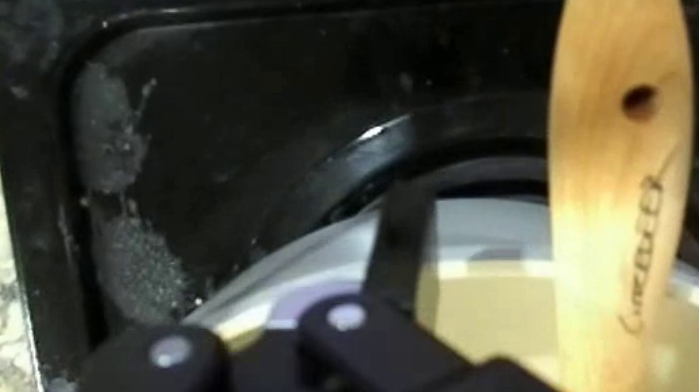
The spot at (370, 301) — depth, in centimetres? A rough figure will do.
approx. 12 centimetres
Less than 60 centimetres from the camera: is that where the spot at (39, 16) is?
yes
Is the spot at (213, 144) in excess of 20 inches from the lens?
no
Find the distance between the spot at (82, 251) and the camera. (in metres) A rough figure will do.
approx. 0.32 metres
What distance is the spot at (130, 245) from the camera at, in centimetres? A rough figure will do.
approx. 32 centimetres
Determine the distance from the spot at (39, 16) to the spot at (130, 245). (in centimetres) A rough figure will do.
approx. 7 centimetres
